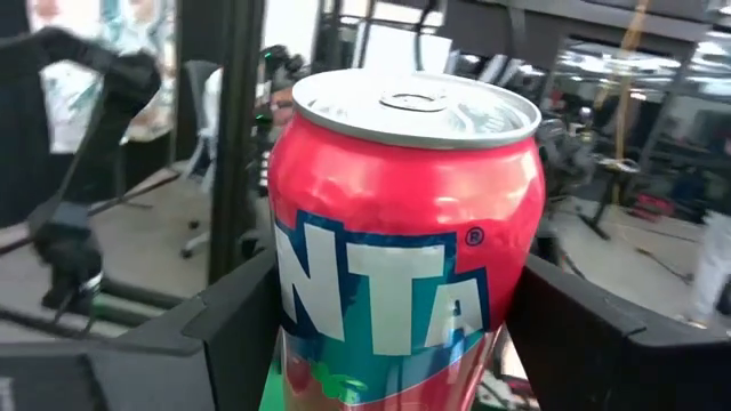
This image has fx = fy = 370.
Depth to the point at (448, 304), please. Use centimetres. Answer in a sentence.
It's about 7.5 cm away.

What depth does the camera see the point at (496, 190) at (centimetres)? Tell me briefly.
About 6.8 cm from the camera.

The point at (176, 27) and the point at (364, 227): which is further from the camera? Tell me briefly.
the point at (176, 27)

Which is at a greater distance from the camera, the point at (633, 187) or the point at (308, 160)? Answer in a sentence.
I think the point at (633, 187).

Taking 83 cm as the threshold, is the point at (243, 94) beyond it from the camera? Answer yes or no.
No.

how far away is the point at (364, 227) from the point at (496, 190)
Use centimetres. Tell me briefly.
2.5 cm or so.

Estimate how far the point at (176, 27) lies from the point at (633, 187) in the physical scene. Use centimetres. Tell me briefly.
~492.2 cm

